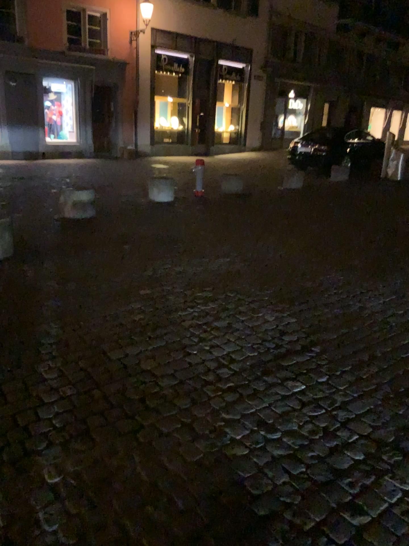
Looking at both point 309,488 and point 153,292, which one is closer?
point 309,488

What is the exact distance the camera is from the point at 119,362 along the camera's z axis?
2.58 m

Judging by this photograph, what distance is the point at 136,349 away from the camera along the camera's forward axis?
2.73 meters

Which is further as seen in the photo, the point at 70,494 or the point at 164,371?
the point at 164,371

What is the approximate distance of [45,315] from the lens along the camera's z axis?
3158mm

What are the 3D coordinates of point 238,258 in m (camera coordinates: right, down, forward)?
(0.35, -0.09, 4.57)

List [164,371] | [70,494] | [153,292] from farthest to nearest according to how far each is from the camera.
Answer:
[153,292] > [164,371] > [70,494]

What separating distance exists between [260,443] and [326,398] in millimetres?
511

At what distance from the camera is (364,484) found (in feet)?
5.80

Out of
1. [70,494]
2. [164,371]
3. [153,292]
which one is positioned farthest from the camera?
[153,292]

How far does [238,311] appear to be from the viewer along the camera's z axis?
3303 millimetres

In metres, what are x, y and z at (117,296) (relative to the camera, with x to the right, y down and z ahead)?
(-0.67, 0.23, 3.51)

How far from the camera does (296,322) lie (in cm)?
315

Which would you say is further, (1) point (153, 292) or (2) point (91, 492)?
(1) point (153, 292)

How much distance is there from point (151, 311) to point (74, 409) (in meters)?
1.18

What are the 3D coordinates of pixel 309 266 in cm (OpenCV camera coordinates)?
(101, 0, 436)

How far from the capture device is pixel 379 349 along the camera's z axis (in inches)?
110

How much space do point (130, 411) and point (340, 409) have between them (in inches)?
40.2

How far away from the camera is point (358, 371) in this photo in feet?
8.41

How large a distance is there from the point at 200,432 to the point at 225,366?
595mm

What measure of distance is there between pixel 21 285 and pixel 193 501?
2.61 meters

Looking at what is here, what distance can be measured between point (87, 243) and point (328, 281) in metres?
2.55

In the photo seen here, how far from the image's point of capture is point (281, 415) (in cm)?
216
